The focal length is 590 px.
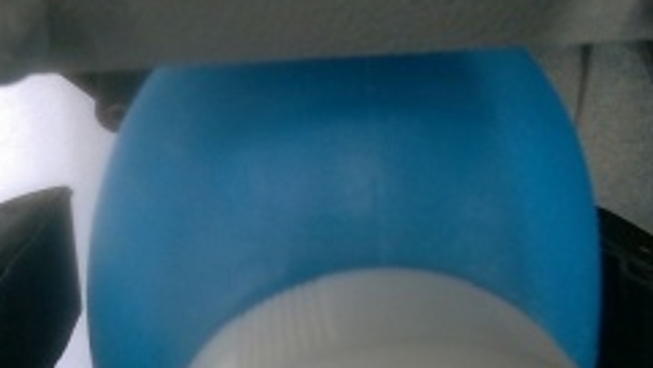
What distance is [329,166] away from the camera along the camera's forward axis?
68 millimetres

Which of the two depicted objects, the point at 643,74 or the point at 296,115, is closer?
the point at 296,115

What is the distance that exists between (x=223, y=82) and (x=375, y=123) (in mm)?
19

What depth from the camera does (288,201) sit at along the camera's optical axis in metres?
0.07

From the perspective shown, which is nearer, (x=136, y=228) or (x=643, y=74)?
(x=136, y=228)

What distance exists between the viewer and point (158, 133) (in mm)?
73

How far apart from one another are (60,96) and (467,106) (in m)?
0.23

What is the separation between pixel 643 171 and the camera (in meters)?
0.40

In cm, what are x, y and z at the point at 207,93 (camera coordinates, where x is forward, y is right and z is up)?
(7.1, -1.5, 1.1)

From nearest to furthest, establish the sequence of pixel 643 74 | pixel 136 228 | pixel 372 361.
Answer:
pixel 372 361 → pixel 136 228 → pixel 643 74

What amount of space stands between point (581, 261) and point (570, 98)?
35.2 centimetres

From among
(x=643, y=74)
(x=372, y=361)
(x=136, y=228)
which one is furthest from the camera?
(x=643, y=74)

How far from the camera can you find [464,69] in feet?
0.24

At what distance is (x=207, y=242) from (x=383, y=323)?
0.077ft

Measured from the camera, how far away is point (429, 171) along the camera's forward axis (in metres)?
0.07

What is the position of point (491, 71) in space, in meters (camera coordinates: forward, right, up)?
(0.076, 0.020, 0.014)

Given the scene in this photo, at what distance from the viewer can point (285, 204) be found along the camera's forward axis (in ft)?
0.22

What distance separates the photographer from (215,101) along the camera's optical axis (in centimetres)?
7.1

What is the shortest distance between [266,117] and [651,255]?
5.7 cm

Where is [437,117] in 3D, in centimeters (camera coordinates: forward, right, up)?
(7.1, 1.2, 0.8)

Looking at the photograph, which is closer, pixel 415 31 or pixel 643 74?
pixel 415 31

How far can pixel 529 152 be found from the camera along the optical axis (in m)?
0.07

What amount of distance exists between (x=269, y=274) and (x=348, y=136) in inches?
0.71
